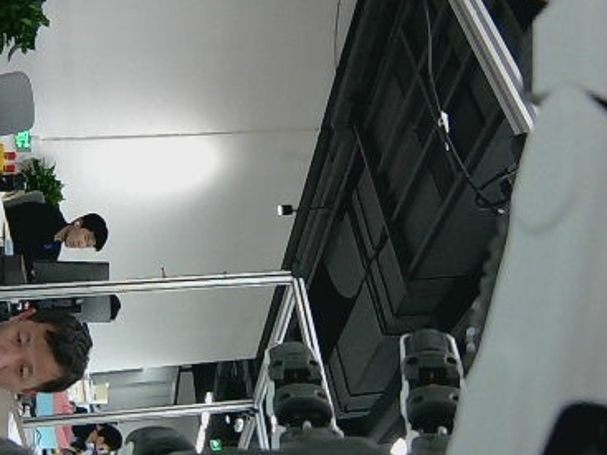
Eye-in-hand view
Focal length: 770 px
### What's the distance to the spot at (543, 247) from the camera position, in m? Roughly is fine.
0.09 m

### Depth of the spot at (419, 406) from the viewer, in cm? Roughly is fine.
21 cm

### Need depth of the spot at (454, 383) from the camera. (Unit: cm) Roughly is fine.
23 cm

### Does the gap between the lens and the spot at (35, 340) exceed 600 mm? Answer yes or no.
yes

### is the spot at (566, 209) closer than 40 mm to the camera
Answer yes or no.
no

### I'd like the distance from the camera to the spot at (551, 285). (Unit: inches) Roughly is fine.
3 in

